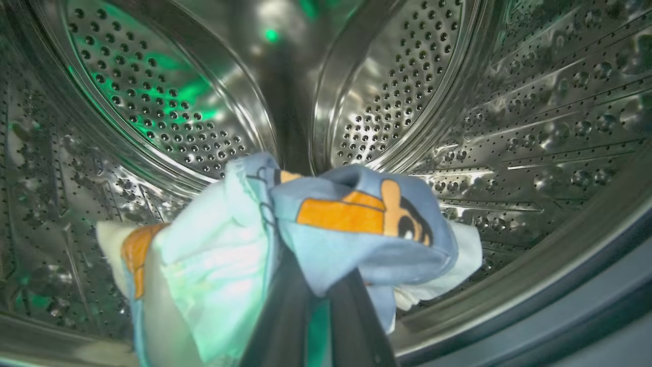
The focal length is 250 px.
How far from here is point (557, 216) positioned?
0.202 meters

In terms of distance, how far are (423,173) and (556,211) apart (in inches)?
5.89

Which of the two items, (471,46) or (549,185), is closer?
(549,185)

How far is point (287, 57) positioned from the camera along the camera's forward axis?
0.895ft

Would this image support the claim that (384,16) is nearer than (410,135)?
Yes

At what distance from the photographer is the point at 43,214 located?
20.2 centimetres

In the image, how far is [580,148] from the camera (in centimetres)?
19.5

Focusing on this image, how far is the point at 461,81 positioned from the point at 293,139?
0.229m

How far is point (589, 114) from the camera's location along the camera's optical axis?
19.1 cm

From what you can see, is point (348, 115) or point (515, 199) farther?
point (348, 115)

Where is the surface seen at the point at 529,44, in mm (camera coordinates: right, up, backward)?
(201, 131, -238)

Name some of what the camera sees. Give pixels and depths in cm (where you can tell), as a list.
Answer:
- bear-print garment [356, 230]
- drum [509, 128]: 25.8 cm

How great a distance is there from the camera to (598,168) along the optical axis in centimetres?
18.3

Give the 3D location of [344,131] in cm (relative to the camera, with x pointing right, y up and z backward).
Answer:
(2.7, 6.3, -34.4)

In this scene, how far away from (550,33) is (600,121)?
0.094 meters

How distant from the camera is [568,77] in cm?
20.5

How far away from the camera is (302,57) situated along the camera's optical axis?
10.70 inches

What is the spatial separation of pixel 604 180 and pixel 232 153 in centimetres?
37.5
